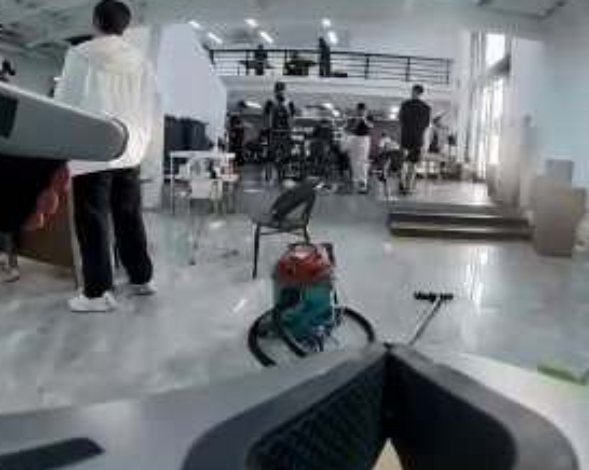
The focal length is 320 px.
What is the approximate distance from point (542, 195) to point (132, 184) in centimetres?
337.7

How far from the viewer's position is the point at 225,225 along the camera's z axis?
379.3 cm

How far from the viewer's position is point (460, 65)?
4270 mm

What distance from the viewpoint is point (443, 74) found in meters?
4.412

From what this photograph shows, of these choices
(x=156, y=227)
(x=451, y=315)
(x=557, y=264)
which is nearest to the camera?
(x=451, y=315)

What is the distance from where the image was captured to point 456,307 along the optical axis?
1860 millimetres

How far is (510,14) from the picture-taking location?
2.838m

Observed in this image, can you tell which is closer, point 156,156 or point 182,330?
point 182,330

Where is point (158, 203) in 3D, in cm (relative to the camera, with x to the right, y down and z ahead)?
(-188.2, -39.2, 455.9)

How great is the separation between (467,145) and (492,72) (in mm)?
1262

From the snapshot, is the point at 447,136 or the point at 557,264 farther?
the point at 447,136

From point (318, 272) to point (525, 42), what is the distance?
4.550m

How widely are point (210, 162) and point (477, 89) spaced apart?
4.167m

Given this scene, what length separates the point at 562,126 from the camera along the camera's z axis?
107.16 inches

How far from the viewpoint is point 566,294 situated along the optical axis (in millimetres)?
1800

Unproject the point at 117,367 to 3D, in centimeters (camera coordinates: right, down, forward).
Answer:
(-79.0, 58.5, 141.2)

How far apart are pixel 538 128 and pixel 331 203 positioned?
9.613 feet

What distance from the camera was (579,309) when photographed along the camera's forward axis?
158.9 centimetres

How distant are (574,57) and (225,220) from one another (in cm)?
447.5

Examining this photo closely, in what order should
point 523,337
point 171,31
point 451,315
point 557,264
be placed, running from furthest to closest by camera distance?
point 171,31 → point 557,264 → point 451,315 → point 523,337

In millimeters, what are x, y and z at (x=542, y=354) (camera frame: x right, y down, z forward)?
(1169, 648, 1287)

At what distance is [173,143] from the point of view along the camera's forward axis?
485.2cm

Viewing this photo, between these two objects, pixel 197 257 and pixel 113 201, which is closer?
pixel 113 201
